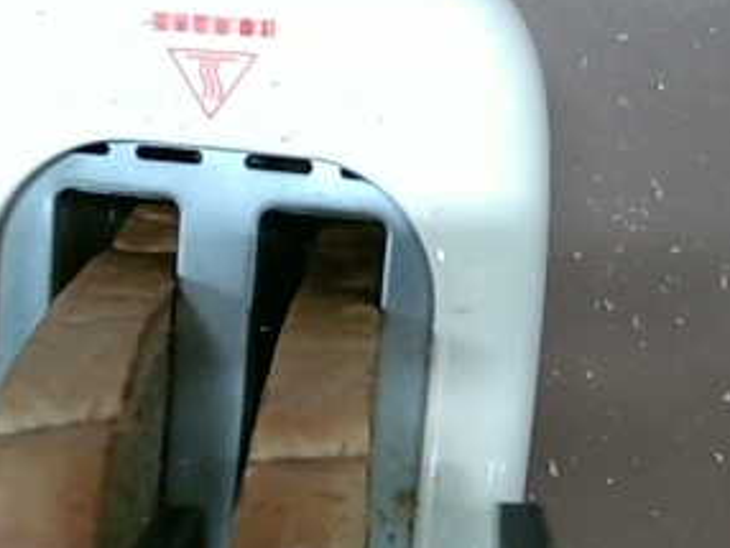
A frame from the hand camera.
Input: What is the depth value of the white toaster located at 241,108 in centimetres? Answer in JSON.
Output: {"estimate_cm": 19}
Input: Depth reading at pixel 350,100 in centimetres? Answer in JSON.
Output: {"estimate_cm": 19}
